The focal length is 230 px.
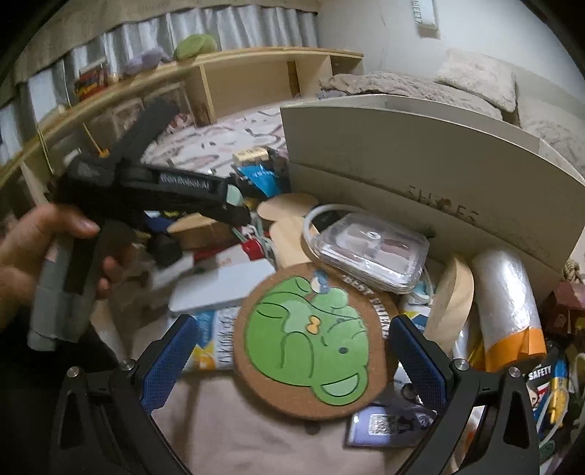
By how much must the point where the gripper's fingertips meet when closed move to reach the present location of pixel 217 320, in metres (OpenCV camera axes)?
(-0.052, 0.009, 0.009)

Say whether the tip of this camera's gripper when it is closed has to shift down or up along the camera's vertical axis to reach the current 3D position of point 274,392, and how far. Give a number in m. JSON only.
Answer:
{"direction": "down", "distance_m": 0.034}

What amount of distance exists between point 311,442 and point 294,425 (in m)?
0.014

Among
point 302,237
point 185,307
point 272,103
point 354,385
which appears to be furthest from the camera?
point 272,103

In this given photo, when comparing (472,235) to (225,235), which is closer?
(472,235)

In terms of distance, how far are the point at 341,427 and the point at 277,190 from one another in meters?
0.251

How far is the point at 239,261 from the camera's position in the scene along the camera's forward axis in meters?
0.179

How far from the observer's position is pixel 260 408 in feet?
0.345

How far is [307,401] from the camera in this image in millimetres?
93

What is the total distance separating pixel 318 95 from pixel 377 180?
1.048m

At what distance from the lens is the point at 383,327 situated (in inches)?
4.54

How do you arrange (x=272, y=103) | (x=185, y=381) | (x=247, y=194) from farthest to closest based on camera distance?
(x=272, y=103), (x=247, y=194), (x=185, y=381)

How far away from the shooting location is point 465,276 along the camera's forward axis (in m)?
0.111

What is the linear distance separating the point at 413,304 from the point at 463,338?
4.6 cm

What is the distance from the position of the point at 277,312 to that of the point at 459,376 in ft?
0.325

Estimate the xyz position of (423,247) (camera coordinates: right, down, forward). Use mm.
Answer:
(95, -3, 148)

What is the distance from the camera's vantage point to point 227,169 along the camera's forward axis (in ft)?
1.279

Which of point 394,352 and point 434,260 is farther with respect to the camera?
point 434,260

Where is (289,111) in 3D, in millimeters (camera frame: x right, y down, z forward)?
(-6, -149, 208)

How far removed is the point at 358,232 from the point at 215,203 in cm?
10.8

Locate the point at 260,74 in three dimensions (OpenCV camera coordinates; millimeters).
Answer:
(-183, -930, 905)

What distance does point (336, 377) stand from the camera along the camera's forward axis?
10.0 cm

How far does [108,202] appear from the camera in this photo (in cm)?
10.3

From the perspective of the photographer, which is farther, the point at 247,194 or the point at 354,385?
the point at 247,194

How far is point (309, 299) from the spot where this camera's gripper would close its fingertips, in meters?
0.011

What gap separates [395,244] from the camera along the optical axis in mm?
154

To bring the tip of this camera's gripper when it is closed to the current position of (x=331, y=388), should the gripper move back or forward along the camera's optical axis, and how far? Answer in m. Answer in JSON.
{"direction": "back", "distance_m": 0.033}
